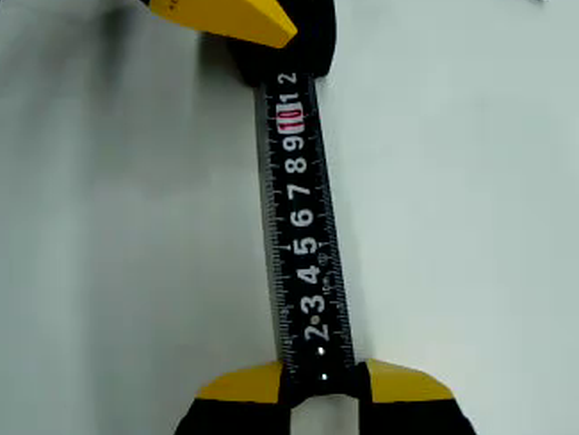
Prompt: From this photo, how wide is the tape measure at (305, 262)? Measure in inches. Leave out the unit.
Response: 0.9

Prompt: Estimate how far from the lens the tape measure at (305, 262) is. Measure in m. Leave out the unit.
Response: 0.122

